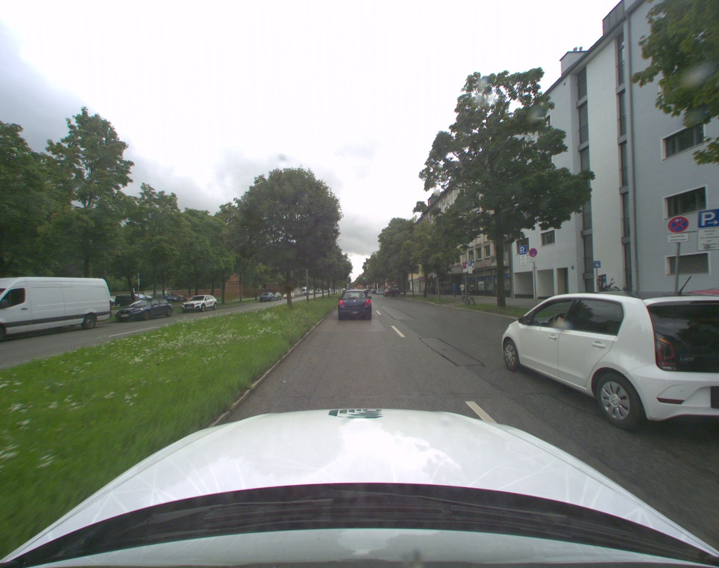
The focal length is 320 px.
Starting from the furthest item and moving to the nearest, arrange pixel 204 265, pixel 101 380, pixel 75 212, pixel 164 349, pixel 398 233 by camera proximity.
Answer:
pixel 398 233
pixel 204 265
pixel 75 212
pixel 164 349
pixel 101 380

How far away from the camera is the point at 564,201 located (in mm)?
18836

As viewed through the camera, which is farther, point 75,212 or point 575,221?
point 575,221

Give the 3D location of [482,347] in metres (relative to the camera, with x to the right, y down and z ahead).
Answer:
(3.11, 1.58, 8.31)

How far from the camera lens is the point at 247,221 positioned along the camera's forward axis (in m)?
17.5

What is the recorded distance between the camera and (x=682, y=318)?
10.0 ft

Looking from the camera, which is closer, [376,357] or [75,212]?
[376,357]

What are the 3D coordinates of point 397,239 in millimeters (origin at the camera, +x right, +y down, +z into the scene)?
(5546, -6391, 47751)

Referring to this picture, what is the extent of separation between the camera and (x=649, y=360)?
3229mm

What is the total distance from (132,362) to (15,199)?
1345 centimetres

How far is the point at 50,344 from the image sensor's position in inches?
424

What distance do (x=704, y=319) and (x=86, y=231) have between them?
24.7 m

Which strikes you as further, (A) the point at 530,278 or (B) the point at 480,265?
(B) the point at 480,265

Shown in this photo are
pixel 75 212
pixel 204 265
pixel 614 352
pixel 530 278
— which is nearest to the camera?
pixel 614 352

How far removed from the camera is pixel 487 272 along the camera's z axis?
119ft

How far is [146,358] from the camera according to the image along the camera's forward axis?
5.59m

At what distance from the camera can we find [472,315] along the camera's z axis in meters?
17.4

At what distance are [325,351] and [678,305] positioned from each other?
20.3 feet

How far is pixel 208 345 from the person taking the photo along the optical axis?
6.44 m

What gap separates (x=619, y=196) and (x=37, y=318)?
3026cm

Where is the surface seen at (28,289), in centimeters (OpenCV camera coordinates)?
(-1400, 23, 1333)

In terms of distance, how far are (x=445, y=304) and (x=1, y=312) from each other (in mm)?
27114

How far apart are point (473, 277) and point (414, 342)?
112 ft
